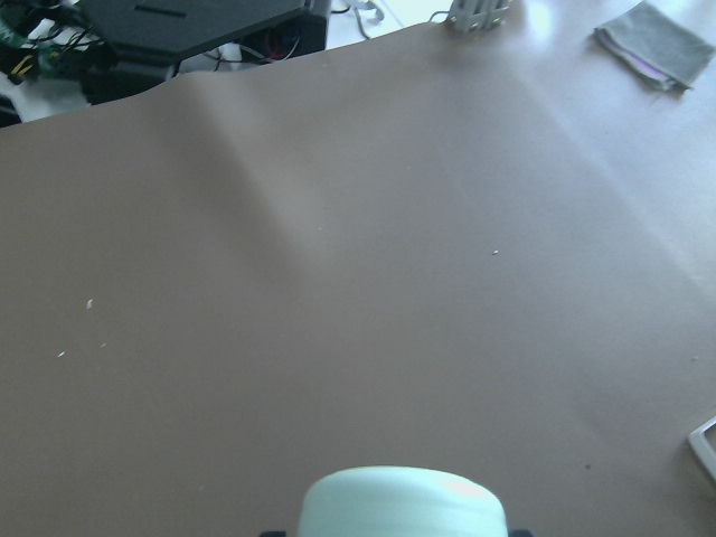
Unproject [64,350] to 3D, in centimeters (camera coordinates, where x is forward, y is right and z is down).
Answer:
(37.8, -21.4, 5.8)

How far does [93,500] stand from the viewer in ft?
1.091

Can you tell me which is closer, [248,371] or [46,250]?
[248,371]

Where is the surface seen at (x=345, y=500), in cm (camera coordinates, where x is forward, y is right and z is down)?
(12.4, -0.3, 5.5)

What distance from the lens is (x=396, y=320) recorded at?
42.8 cm

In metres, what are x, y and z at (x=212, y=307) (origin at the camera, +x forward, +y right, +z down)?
(0.411, -0.116, 0.028)

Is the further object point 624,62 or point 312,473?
point 624,62

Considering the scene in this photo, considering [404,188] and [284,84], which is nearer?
[404,188]

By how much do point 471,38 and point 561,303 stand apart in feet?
1.157

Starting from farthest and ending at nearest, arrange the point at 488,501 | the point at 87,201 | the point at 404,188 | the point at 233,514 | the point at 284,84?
1. the point at 284,84
2. the point at 404,188
3. the point at 87,201
4. the point at 233,514
5. the point at 488,501

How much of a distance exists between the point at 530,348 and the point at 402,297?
4.52 inches

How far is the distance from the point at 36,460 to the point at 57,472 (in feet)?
0.055

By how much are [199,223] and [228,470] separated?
0.206 metres

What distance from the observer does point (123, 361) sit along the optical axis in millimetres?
379

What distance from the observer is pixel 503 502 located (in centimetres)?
36.8

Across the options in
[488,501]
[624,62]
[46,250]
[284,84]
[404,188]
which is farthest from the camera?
[624,62]

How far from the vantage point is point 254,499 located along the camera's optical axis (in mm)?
347

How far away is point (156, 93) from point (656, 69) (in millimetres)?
584

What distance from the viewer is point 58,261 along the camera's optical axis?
41.2cm

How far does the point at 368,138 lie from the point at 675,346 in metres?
0.340

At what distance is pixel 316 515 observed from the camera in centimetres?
12.6

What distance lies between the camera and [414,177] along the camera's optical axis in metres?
0.507

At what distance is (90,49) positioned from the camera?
0.521 metres
